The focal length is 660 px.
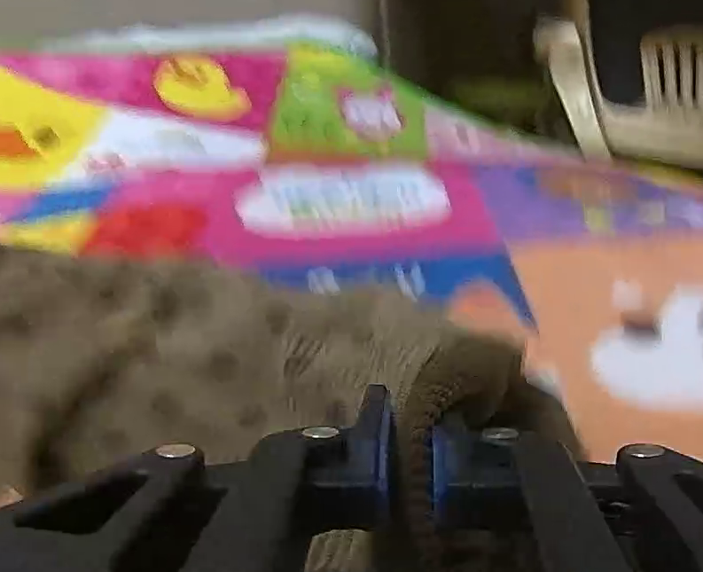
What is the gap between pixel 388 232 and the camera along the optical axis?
0.421m

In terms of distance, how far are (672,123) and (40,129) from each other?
787mm

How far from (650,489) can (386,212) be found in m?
0.380

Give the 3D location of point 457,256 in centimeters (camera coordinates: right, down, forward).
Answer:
(6.3, -1.7, 38.6)

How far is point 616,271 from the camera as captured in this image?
35.3 centimetres

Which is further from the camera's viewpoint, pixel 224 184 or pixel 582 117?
pixel 582 117

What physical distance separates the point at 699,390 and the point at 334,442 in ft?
0.758

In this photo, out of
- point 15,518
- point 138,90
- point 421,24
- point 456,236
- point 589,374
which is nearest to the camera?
point 15,518

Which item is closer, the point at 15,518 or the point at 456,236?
the point at 15,518

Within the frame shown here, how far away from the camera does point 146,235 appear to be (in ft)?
1.477

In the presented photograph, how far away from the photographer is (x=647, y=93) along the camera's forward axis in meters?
0.802

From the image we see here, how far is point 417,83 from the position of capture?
140.1 centimetres

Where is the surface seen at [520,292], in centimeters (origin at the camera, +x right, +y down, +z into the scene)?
(9.1, 0.4, 34.7)

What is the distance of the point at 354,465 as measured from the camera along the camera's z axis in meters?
0.094

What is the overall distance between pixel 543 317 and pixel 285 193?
0.771 feet

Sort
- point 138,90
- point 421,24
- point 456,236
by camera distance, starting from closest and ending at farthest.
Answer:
point 456,236 → point 138,90 → point 421,24

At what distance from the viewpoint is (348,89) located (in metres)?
0.847

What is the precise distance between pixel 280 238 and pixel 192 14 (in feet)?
3.640

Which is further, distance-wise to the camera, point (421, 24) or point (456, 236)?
point (421, 24)

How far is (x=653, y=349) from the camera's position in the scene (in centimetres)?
29.2

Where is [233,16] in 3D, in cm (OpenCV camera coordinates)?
(-25.9, -56.7, 130.3)

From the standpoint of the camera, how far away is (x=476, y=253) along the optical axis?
387 millimetres

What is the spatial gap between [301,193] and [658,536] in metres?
0.435
